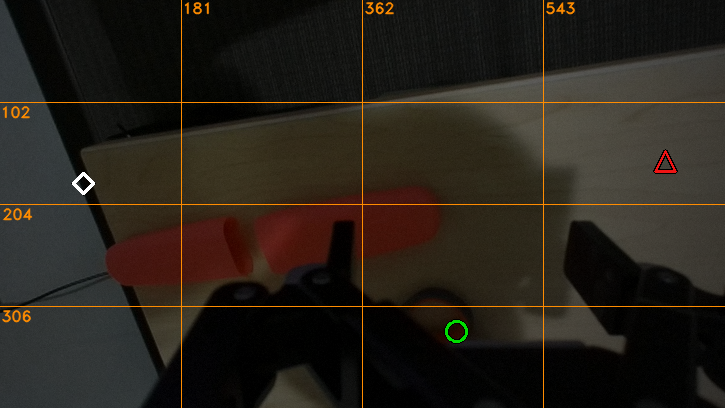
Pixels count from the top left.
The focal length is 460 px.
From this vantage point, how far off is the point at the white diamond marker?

about 1.260 m

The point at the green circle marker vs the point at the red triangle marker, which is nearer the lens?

the point at the red triangle marker

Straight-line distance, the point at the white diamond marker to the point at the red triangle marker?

about 1.366 m

